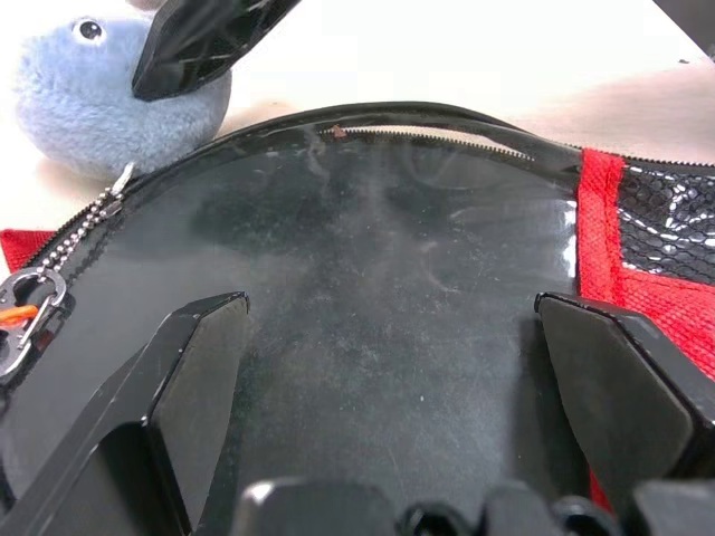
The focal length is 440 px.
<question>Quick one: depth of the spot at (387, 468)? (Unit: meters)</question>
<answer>0.090 m</answer>
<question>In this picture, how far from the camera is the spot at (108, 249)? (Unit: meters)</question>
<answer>0.134 m</answer>
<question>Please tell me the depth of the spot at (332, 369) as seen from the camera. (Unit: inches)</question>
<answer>4.1 in</answer>
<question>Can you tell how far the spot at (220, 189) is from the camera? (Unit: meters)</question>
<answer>0.147 m</answer>
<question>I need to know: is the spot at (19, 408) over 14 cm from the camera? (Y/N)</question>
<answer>N</answer>
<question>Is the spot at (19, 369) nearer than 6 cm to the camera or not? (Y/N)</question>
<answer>N</answer>
